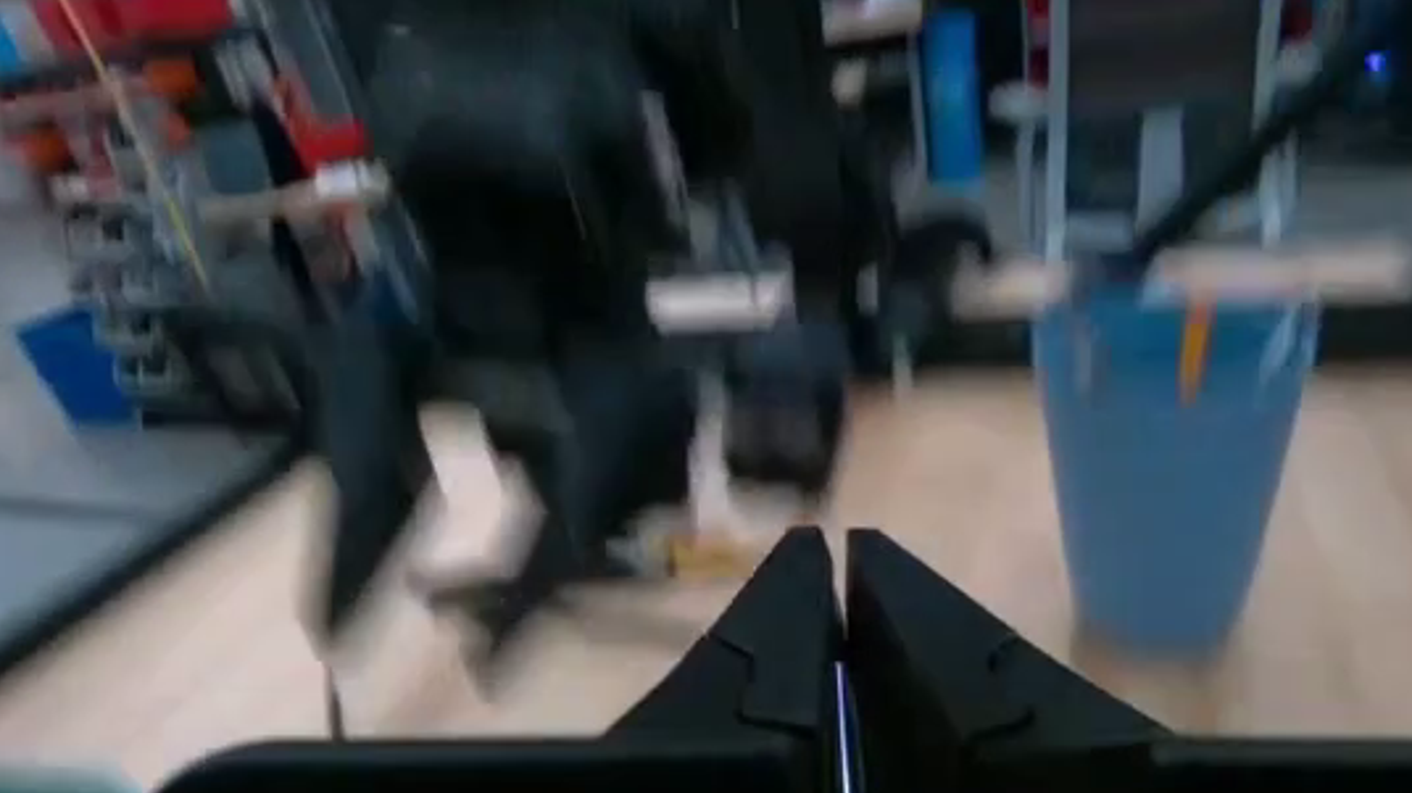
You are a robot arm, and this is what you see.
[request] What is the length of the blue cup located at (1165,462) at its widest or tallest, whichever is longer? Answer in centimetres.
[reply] 12.7 cm
